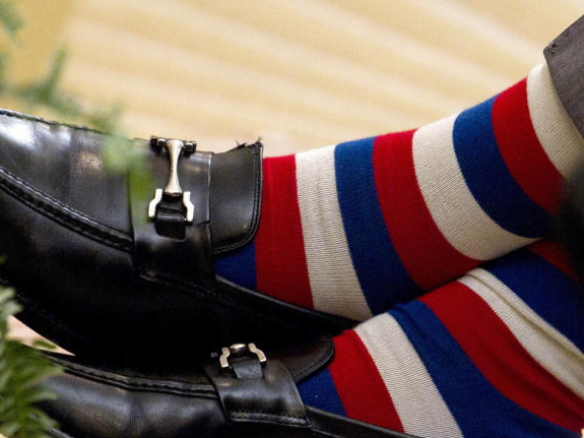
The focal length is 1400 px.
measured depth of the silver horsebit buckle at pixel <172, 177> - 67.4cm
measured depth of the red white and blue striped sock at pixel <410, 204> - 70.4cm
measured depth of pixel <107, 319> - 66.9cm
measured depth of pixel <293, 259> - 70.6cm
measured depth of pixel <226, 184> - 69.9cm
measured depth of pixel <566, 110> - 65.3cm
